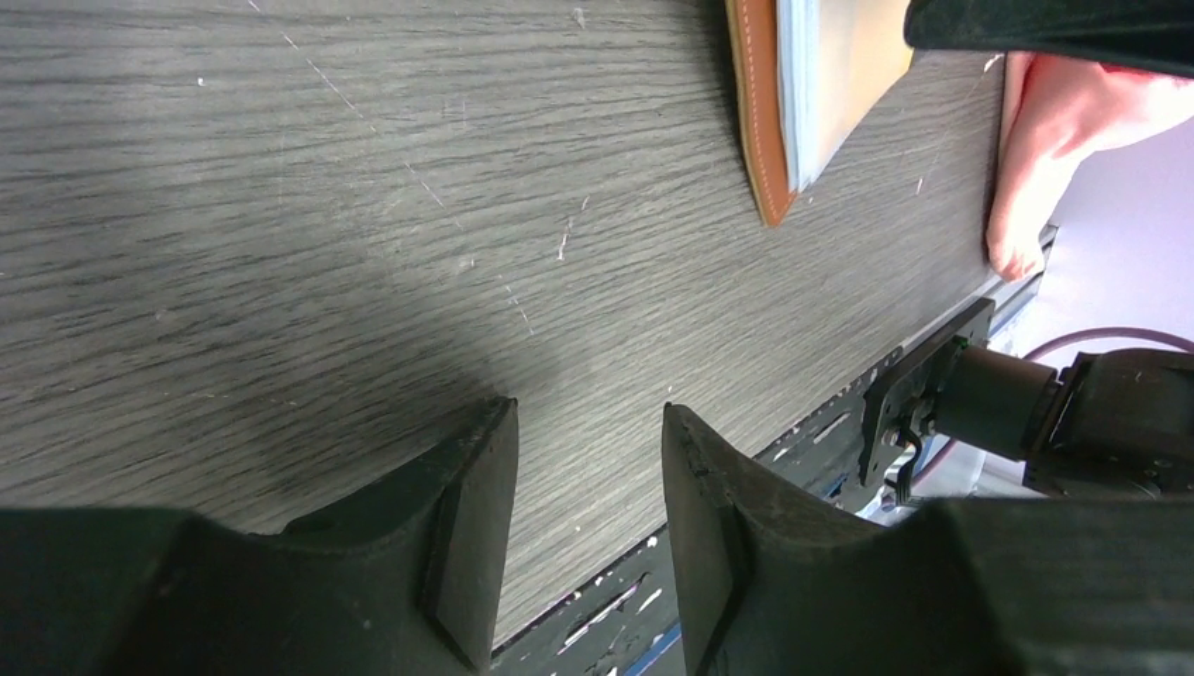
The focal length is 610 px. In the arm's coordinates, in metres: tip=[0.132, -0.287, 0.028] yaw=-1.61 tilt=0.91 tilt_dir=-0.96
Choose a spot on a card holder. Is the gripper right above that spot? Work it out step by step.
Card holder: at (756, 55)
Going straight down, the gripper lands at: (545, 395)
Error right in the picture ≈ 0.057 m
Error up in the picture ≈ 0.082 m
Picture right, in the arm's axes = (cos(yaw), sin(yaw)) = (cos(-1.61), sin(-1.61)) = (-0.039, -0.999)
Picture up, in the arm's axes = (-sin(yaw), cos(yaw)) = (0.999, -0.039)
Move = error right × picture right + error up × picture up = 0.057 × (-0.039, -0.999) + 0.082 × (0.999, -0.039) = (0.080, -0.060) m
New position = tip + move = (0.132, -0.287) + (0.080, -0.060) = (0.212, -0.347) m
Distance to move = √(0.080² + (-0.060)²) = 0.100 m
Lined up (within 0.02 m)? 0.100 ≥ 0.02, so no
